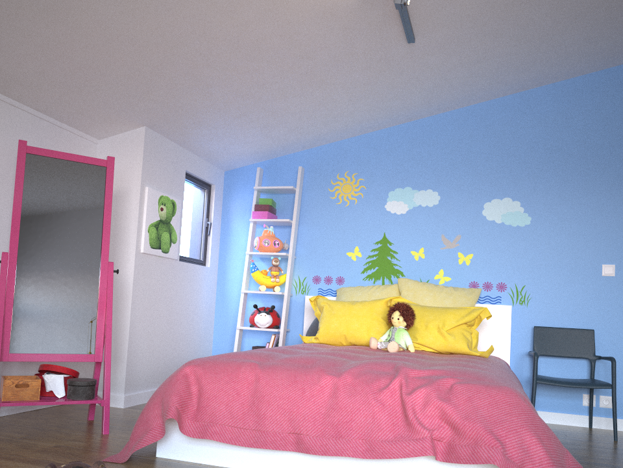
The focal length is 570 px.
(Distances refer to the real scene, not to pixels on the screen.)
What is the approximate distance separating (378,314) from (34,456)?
86.1 inches

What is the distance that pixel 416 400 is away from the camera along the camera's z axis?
86.0 inches

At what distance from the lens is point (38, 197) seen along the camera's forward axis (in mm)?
3021

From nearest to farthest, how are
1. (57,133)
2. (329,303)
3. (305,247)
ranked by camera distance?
(57,133)
(329,303)
(305,247)

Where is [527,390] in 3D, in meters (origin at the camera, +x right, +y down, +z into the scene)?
(1.54, 1.11, 4.04)

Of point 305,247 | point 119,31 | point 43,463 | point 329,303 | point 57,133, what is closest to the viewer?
point 43,463

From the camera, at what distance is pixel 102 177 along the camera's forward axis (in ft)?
10.6

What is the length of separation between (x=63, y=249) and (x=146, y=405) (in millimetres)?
1035

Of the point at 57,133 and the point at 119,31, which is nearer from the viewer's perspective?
the point at 119,31

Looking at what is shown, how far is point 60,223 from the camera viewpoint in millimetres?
3052

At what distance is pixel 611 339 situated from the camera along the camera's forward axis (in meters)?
3.94

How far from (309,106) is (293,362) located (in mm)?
2026

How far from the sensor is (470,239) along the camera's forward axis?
432 centimetres

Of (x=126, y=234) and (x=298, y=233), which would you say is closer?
(x=126, y=234)

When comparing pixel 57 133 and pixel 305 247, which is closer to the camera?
pixel 57 133

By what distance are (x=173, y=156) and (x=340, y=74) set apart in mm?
1380

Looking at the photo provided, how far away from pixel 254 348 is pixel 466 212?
194cm

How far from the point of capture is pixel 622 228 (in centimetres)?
403

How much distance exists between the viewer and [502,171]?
14.2 feet

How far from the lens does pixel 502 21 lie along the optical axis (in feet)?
10.9

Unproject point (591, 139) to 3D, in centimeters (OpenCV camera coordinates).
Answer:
(200, -67, 418)

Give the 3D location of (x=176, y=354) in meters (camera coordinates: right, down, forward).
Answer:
(-1.01, 0.90, 4.23)

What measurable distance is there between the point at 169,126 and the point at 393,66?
5.02 ft
